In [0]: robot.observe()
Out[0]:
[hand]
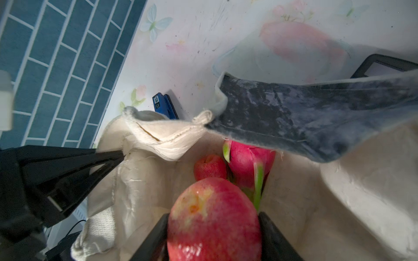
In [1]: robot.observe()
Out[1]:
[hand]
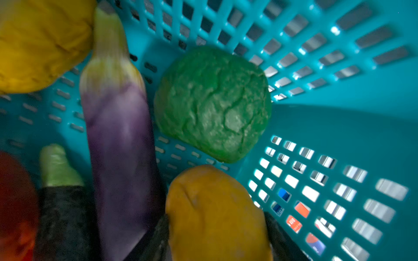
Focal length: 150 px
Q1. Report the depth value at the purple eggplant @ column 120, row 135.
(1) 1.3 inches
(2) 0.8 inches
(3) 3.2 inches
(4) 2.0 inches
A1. (3) 3.2 inches

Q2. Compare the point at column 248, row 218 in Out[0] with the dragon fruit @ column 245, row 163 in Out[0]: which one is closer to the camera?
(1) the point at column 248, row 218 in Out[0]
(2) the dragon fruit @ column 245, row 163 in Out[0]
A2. (1) the point at column 248, row 218 in Out[0]

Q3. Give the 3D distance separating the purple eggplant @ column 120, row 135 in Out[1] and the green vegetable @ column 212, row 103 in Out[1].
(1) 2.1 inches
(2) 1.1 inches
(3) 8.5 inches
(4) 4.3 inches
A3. (1) 2.1 inches

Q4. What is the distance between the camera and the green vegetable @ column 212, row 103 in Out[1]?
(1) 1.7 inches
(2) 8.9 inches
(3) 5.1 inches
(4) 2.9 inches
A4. (4) 2.9 inches

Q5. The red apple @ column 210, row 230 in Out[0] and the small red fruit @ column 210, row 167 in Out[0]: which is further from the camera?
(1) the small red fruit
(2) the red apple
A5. (1) the small red fruit

